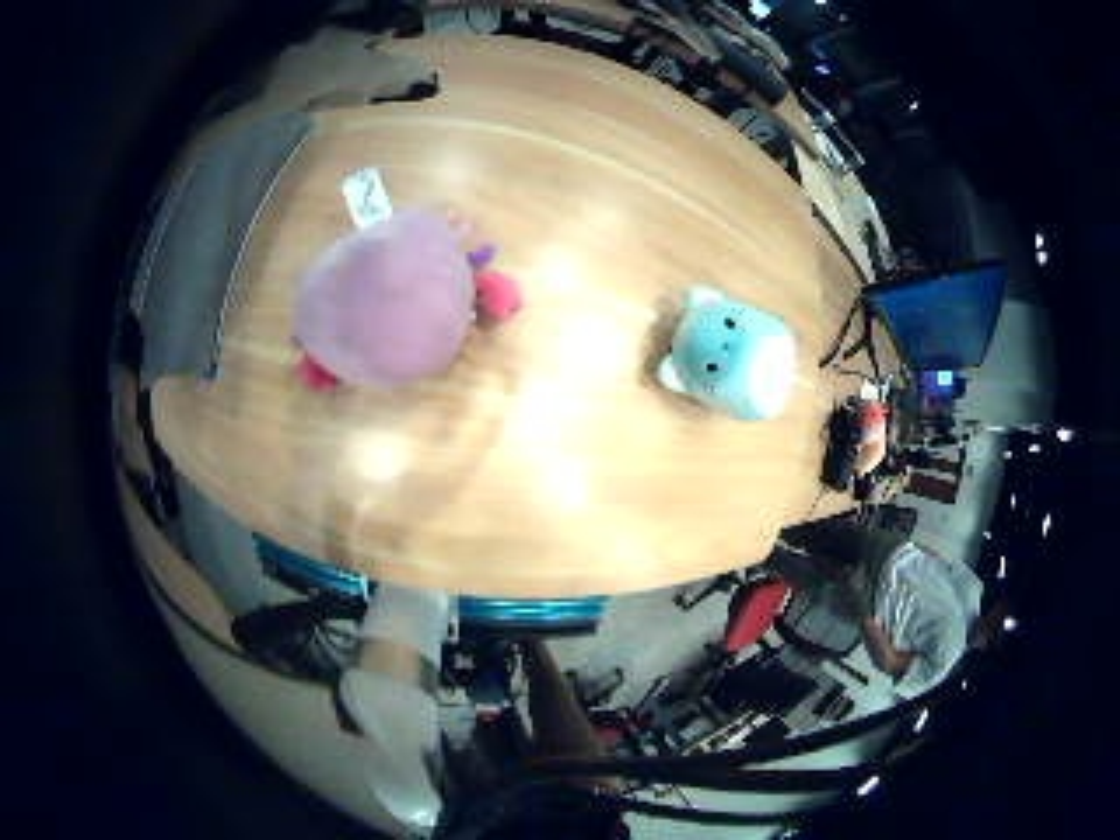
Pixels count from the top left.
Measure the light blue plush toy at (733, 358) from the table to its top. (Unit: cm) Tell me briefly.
It stands 9.2 cm high.
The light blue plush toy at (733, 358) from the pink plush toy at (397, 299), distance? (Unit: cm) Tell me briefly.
Around 22.7 cm.
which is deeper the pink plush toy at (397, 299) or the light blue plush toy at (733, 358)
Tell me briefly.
The farther one is the light blue plush toy.
